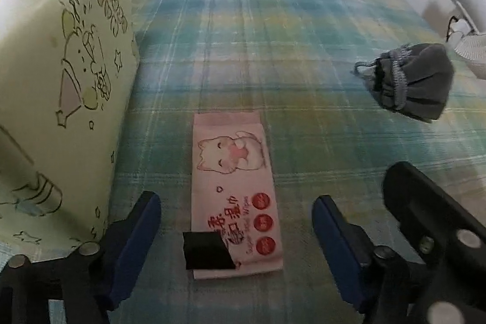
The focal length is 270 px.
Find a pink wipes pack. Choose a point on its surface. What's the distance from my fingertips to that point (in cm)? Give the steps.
Where the fingertips would meet: at (233, 196), depth ≈ 13.1 cm
Pink wipes pack: at (234, 196), depth ≈ 12.2 cm
Forward = object depth - fingertip depth = 12.2 - 13.1 = -0.9 cm
Right of the fingertips ≈ 0.1 cm
Down from the fingertips ≈ -0.2 cm
Distance = √(forward² + right² + down²) = √((-0.9)² + 0.1² + (-0.2)²) = 0.9 cm
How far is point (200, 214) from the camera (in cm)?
11.6
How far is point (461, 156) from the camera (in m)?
0.144
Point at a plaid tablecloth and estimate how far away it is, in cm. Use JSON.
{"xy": [253, 31], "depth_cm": 23.9}
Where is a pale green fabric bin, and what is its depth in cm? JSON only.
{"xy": [27, 118], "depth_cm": 6.0}
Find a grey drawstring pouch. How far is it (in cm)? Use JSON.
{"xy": [412, 81], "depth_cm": 14.8}
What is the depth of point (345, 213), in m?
0.125
